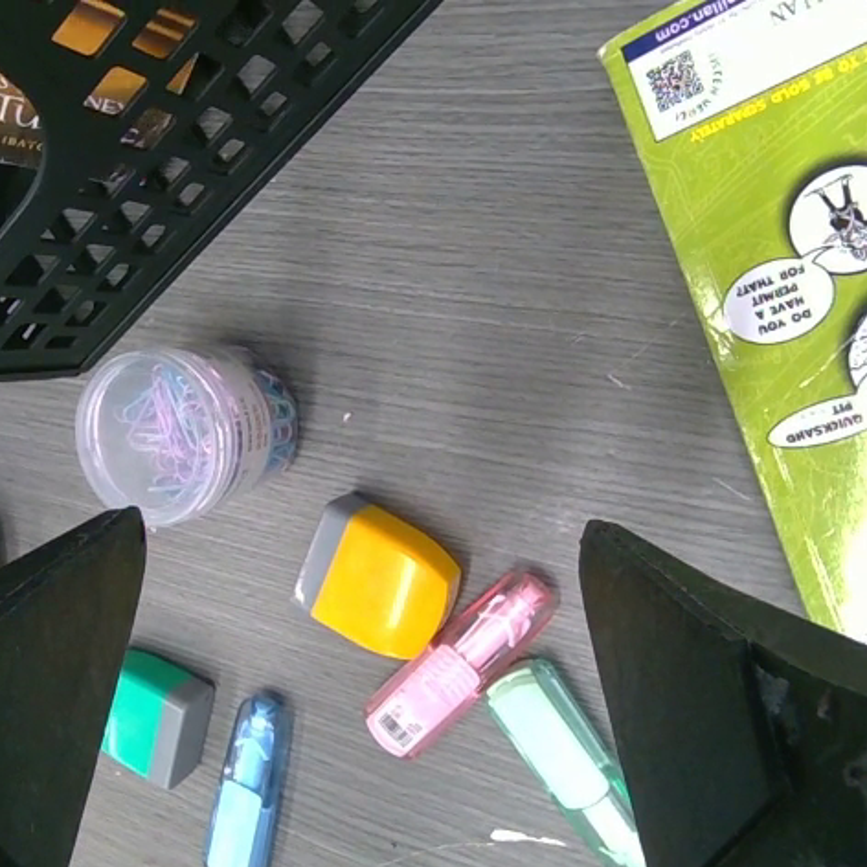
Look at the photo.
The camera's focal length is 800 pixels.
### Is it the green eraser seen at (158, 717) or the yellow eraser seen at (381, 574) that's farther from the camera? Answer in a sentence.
Of the green eraser seen at (158, 717) and the yellow eraser seen at (381, 574), the camera is farther from the green eraser.

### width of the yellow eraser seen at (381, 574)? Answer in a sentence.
Width-wise, the yellow eraser seen at (381, 574) comes in at 5.2 cm.

